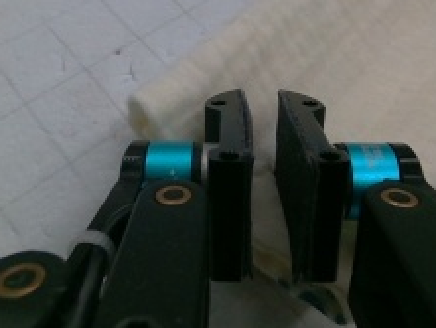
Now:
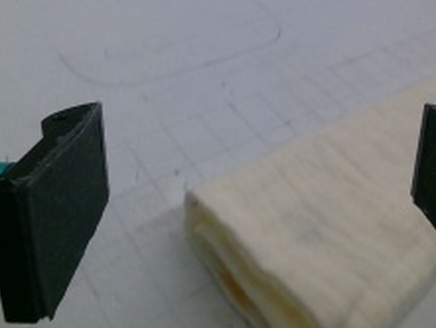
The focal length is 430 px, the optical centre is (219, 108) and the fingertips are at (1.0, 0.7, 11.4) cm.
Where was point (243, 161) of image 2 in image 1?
[210, 24]
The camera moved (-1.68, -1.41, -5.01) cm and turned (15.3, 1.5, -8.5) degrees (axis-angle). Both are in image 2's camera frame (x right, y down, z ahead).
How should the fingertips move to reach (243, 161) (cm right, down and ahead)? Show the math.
Same point in image 1: (210, 24)
Lens distortion: small
Without the rotation = (210, 24) rotated by (-15.3, -1.5, 8.5) degrees = (203, 138)
Disparity in x = 203 - 243 = -40 px
Pixels from centre = 203 - 219 = -16 px
Depth = (focal length · move right - pixels from centre · move ahead) / disparity = (430 · (-1.68) - (-16) · (-5.01)) / (-40) = (-722.4 - 80.16) / (-40) = -802.56 / (-40) = 20.1 cm
Right of the camera = (x - centre x) · depth / focal length = (243 - 219) · 20.1 / 430 = 1.1 cm
Down from the camera = (y - centre y) · depth / focal length = (161 - 108) · 20.1 / 430 = 2.5 cm
From the fingertips = (right, down, depth) - fingertips = (1.1, 2.5, 20.1) - (1.0, 0.7, 11.4) = (0.1, 1.8, 8.7) cm
Would closing now pinch that exact spot? no
